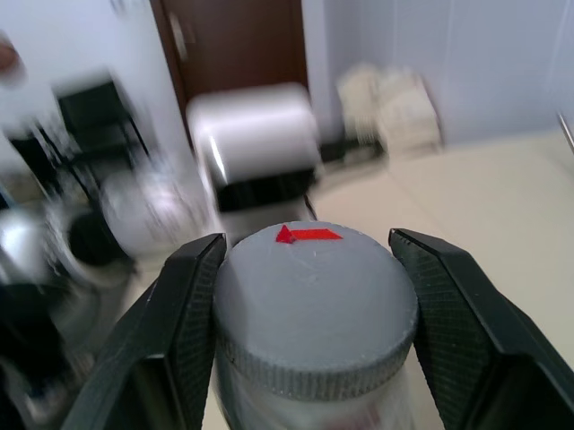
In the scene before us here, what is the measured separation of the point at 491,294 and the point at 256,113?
0.081 meters

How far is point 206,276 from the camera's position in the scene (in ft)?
0.268

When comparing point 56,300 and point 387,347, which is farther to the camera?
point 56,300

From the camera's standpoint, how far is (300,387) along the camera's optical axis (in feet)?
0.217

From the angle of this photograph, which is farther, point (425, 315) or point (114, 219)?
point (114, 219)

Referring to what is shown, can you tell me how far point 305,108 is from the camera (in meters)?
0.114

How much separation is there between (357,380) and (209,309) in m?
0.035

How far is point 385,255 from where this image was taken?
0.087 meters

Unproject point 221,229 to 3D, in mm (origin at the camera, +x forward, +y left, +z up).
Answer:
(142, 25, -7)

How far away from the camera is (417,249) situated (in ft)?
0.285

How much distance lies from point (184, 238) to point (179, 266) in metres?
0.163

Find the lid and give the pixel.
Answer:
(314,305)

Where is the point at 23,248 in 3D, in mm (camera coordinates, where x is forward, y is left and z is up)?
(249, 184, -27)

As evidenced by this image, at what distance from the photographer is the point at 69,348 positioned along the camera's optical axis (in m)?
0.275

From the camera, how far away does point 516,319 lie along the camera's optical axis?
0.198ft

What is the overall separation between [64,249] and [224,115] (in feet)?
0.649

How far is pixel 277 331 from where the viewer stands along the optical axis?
71 mm

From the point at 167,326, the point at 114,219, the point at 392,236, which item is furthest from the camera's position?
the point at 114,219
